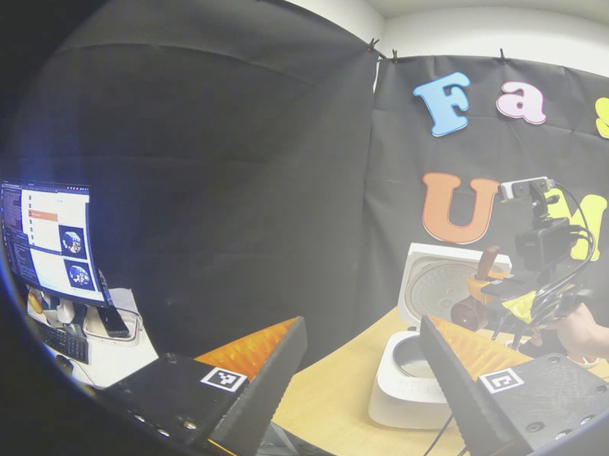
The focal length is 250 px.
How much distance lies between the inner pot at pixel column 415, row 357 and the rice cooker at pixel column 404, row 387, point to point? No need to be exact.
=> 24 cm
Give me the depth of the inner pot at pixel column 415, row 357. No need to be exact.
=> 47 cm
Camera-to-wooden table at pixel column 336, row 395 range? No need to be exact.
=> 41 cm
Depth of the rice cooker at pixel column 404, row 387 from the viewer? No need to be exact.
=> 28 cm
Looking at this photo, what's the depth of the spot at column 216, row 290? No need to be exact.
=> 71 cm
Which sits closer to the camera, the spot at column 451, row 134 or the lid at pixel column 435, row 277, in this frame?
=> the lid at pixel column 435, row 277
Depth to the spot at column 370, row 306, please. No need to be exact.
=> 102 cm
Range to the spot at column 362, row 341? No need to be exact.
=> 63 cm
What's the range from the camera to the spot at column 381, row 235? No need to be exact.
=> 98 cm
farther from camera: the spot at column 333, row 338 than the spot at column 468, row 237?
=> yes
